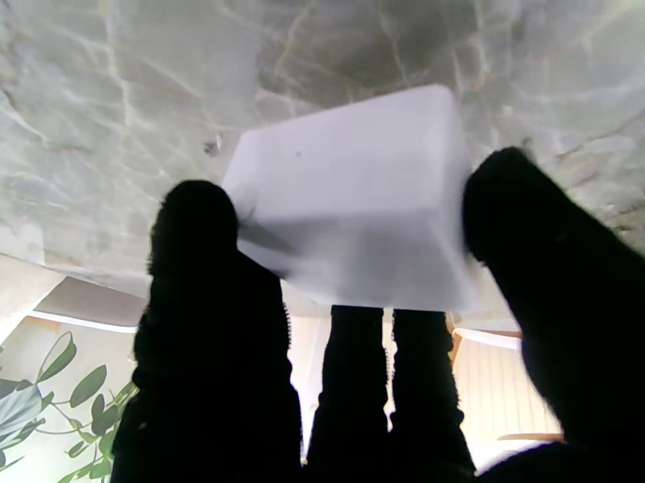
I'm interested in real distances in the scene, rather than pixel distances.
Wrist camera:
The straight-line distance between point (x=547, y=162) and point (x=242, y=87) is 3.9 inches.
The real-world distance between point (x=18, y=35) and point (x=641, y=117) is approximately 6.6 inches.
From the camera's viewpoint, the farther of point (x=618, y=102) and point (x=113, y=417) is point (x=113, y=417).
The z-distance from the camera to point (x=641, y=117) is 3.7 inches.
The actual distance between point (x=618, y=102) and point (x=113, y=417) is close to 23.4 inches.
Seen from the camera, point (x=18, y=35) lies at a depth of 3.9 inches.
